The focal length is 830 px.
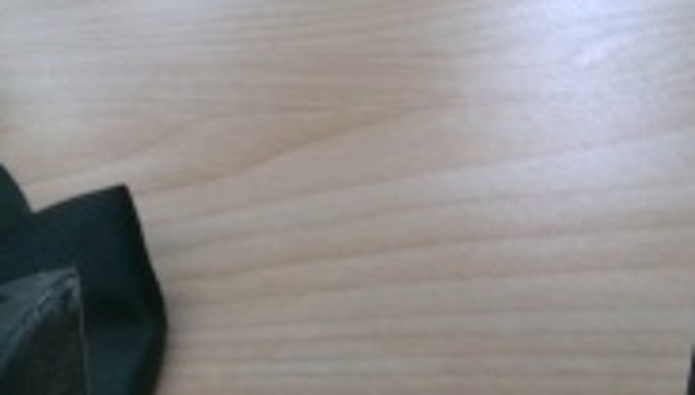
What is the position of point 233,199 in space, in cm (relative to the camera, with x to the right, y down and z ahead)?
(-2.6, 0.1, 18.7)

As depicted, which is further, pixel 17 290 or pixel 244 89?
pixel 244 89

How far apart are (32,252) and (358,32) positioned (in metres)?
0.112

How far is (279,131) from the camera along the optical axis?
0.203m

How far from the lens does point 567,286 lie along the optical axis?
156 millimetres

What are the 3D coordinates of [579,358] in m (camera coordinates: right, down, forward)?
(0.041, 0.028, 0.144)

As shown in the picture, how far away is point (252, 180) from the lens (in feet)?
0.627

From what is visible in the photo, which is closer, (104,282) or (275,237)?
(104,282)

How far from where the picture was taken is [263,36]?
0.235 meters

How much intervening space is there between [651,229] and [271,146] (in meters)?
0.087

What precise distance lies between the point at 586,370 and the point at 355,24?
4.92 inches

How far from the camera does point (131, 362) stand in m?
0.148

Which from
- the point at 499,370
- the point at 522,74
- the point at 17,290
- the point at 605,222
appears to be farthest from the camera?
the point at 522,74

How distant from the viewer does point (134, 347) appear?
5.88 inches

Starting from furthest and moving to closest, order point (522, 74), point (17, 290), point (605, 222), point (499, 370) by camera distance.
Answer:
1. point (522, 74)
2. point (605, 222)
3. point (499, 370)
4. point (17, 290)

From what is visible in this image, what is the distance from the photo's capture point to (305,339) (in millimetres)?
156

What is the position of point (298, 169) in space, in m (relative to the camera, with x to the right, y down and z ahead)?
(-0.011, -0.006, 0.192)

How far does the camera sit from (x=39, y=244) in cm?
15.4

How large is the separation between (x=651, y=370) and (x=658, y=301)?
0.050 feet

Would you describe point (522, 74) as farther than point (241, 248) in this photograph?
Yes

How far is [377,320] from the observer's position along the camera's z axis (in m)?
0.156

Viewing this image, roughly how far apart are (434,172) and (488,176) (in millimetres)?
12
